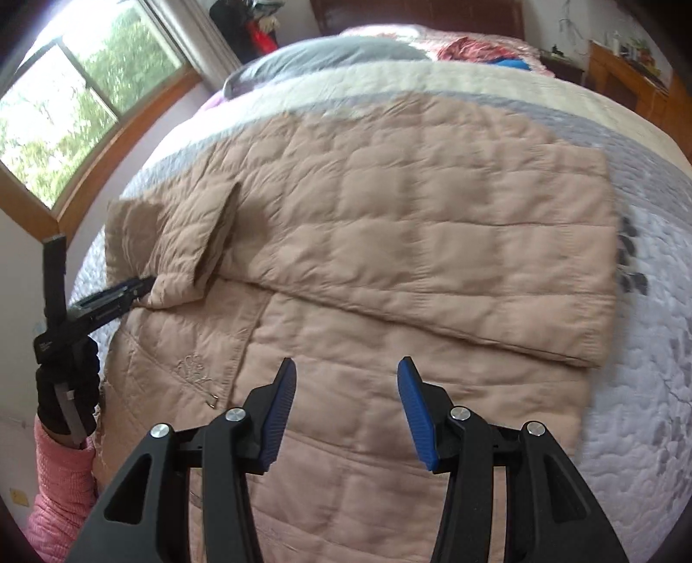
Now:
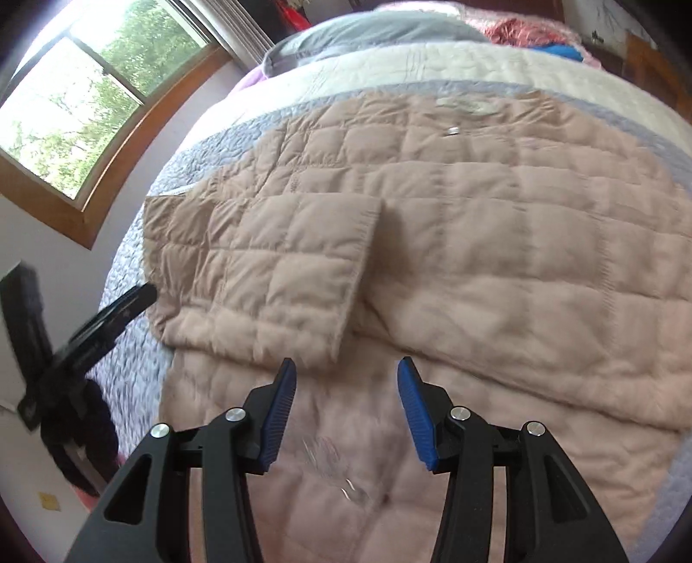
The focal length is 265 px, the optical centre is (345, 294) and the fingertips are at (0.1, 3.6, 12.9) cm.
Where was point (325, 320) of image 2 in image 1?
[190, 262]
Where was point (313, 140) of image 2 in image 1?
[229, 154]
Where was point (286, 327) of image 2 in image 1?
[174, 272]
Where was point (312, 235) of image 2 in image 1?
[197, 212]
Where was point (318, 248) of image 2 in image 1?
[197, 219]
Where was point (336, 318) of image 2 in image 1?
[195, 258]
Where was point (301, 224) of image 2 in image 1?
[194, 207]
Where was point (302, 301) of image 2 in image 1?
[183, 253]
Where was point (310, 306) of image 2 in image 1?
[186, 255]
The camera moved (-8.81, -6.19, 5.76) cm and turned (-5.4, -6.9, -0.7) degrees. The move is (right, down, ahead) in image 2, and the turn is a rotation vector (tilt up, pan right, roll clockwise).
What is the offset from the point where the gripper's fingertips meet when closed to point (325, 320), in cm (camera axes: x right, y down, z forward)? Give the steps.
In image 1: (190, 262)
Lens distortion: too large to triangulate
Depth: about 15.9 cm
Right of the camera = (x - centre x) * depth / focal length = (325 - 345) * 15.9 / 265 = -1.2 cm
Down from the camera = (y - centre y) * depth / focal length = (320 - 294) * 15.9 / 265 = 1.6 cm
From the fingertips = (right, down, depth) - fingertips = (-1.2, 1.6, 15.9) - (0.1, 3.6, 12.9) = (-1.3, -2.0, 3.0) cm
If I closed now, would that point be between the fingertips? no
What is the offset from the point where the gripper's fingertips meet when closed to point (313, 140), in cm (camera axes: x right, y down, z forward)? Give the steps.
In image 1: (229, 154)
Lens distortion: too large to triangulate
Depth: about 24.2 cm
Right of the camera: about -3.4 cm
Down from the camera: about -16.2 cm
From the fingertips = (right, down, depth) - fingertips = (-3.4, -16.2, 24.2) - (0.1, 3.6, 12.9) = (-3.5, -19.8, 11.3) cm
If I closed now, would that point be between the fingertips? no
